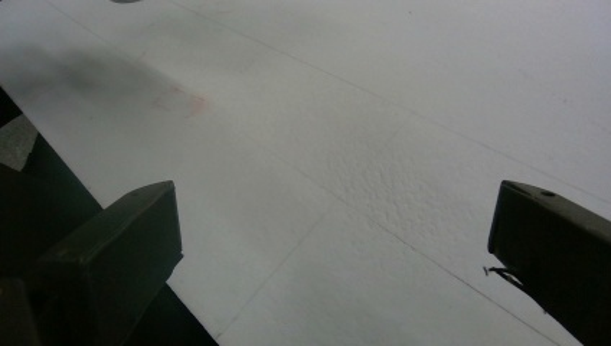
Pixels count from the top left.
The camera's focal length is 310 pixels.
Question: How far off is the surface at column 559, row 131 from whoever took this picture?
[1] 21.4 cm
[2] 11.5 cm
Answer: [1] 21.4 cm

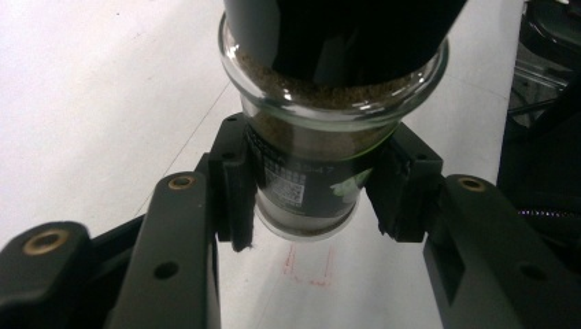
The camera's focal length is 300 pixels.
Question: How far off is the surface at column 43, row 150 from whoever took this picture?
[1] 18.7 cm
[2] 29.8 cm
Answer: [1] 18.7 cm

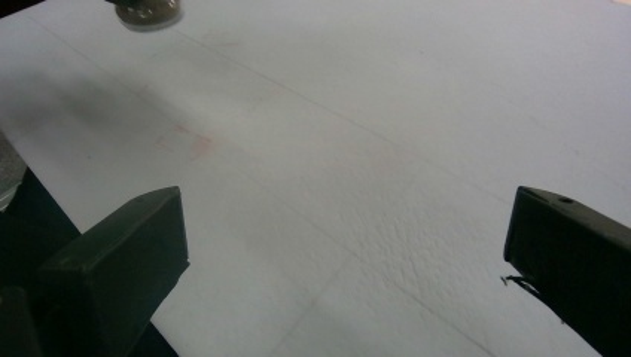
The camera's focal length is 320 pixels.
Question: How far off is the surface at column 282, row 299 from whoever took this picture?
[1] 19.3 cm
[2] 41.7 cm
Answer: [1] 19.3 cm

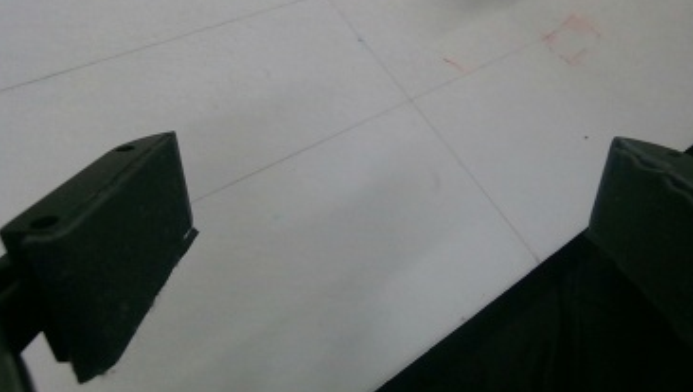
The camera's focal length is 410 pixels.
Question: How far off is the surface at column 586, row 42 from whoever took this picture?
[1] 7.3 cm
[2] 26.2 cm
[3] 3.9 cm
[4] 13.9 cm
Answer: [2] 26.2 cm

